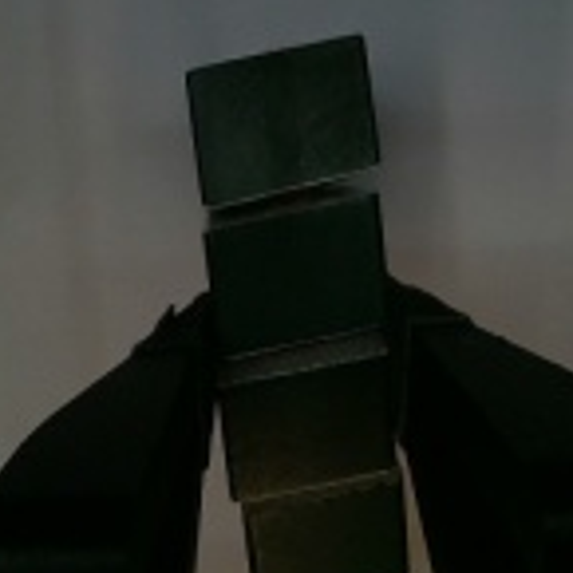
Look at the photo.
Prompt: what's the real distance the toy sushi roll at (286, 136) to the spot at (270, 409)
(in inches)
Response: About 1.6 in.

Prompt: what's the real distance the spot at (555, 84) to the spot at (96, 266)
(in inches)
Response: About 5.4 in.

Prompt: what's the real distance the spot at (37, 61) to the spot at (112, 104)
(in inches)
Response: About 1.0 in.

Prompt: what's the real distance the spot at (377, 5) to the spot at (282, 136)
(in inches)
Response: About 2.6 in.

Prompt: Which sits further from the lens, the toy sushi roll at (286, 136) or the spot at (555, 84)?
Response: The spot at (555, 84).

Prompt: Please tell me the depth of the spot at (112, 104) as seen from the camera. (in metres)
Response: It's roughly 0.177 m from the lens.

